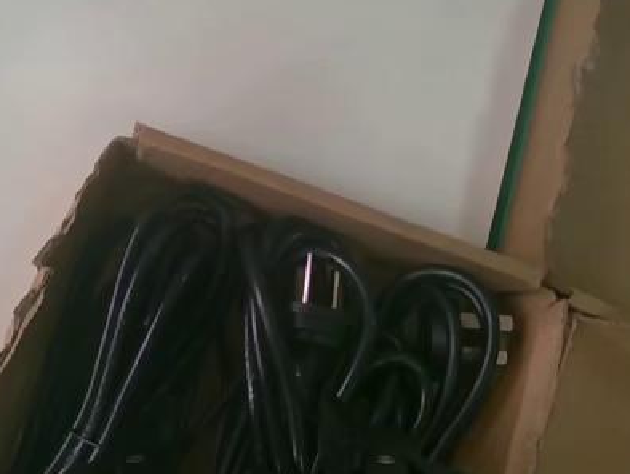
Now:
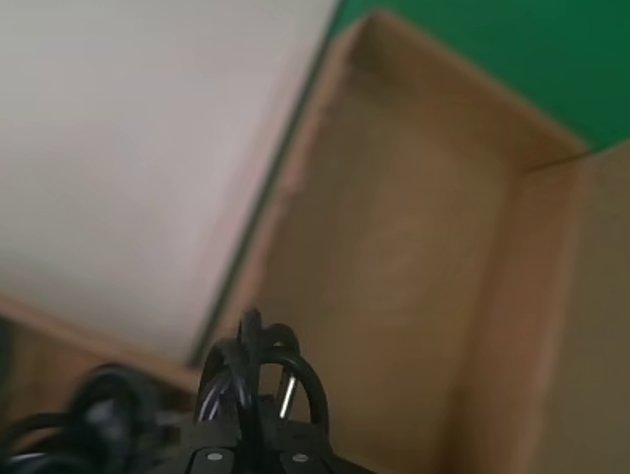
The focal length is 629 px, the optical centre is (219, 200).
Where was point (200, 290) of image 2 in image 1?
[481, 194]
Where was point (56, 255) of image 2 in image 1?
[331, 165]
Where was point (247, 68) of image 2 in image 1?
out of view
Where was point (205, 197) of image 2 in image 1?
[470, 95]
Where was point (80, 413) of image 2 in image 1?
[394, 324]
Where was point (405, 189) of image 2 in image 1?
out of view
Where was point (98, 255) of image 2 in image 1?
[372, 163]
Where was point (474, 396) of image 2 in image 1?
out of view
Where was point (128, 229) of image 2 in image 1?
[398, 134]
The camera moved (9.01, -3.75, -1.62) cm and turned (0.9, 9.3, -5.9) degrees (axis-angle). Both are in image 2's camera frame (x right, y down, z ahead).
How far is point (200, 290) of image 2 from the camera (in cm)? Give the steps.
Same point in image 1: (481, 194)
Lens distortion: small
With the camera's turn undone = (481, 194) rotated by (-0.9, -9.3, 5.9) degrees = (367, 224)
Shift in x = 367 - 200 = 167 px
Pixels from centre = 367 - 219 = 148 px
Depth = (focal length × move right - pixels from centre × move ahead) / shift = (629 × 9.01 - 148 × (-1.62)) / 167 = (5667.29 - (-239.76)) / 167 = 5907.05 / 167 = 35.4 cm
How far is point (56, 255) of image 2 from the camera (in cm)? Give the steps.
Same point in image 1: (331, 165)
Lens distortion: small
With the camera's turn undone = (331, 165) rotated by (-0.9, -9.3, 5.9) degrees = (230, 182)
Shift in x = 230 - 56 = 174 px
Pixels from centre = 230 - 219 = 11 px
Depth = (focal length × move right - pixels from centre × move ahead) / shift = (629 × 9.01 - 11 × (-1.62)) / 174 = (5667.29 - (-17.82)) / 174 = 5685.11 / 174 = 32.7 cm
